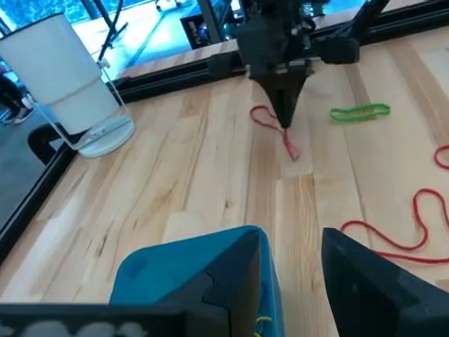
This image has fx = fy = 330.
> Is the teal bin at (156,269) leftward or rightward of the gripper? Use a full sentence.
With respect to the fingers, the teal bin at (156,269) is located on the left.
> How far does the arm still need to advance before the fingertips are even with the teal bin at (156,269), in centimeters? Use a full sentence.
The approach-axis offset between the TCP and the teal bin at (156,269) is 14.8 cm.
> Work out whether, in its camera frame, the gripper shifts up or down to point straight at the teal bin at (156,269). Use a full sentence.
Aiming the end effector at the teal bin at (156,269) requires, in the camera image, a move down.
